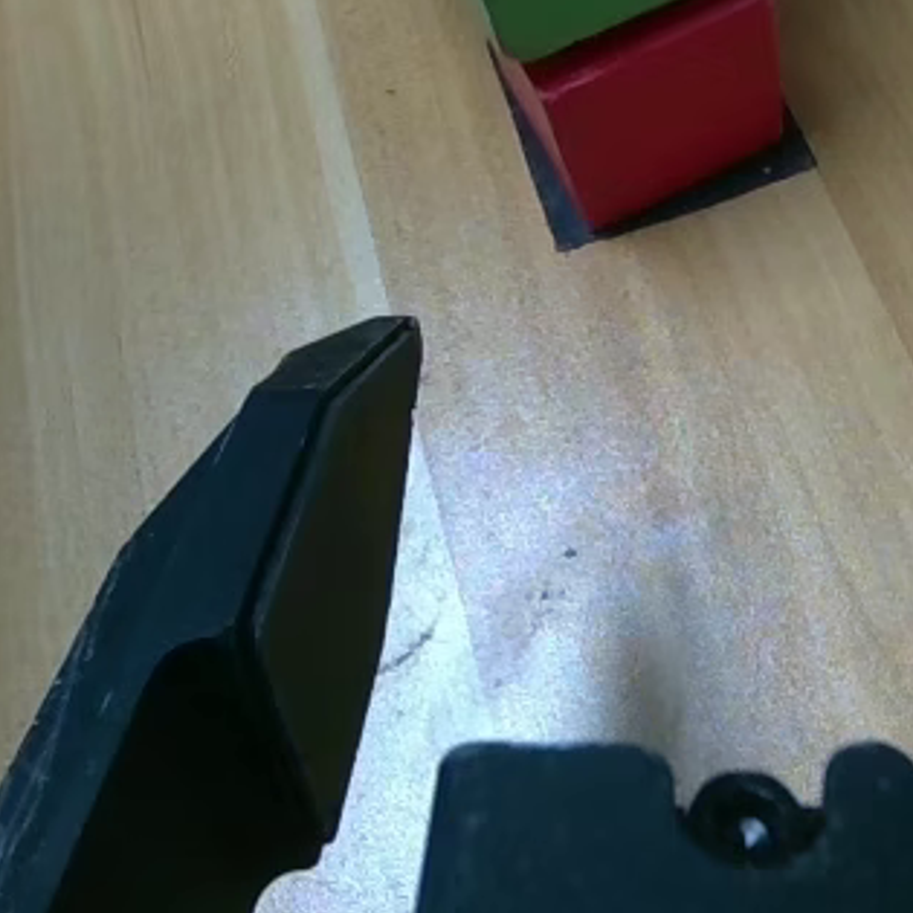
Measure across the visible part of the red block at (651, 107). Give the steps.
Real span ≈ 4.1 cm
Opposite edges: (544, 143), (778, 65)
Span in pixels = √((778 - 544)² + (143 - 65)²) = 247 px
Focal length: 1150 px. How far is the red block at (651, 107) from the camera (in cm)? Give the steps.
Depth = focal length · real span / span in pixels = 1150 · 4.1 / 247 = 19.1 cm
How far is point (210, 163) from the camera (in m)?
0.22
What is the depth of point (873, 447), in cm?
17.8
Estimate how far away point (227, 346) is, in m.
0.20
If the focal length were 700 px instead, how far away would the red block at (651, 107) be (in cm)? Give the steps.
Depth = focal length · real span / span in pixels = 700 · 4.1 / 247 = 11.6 cm
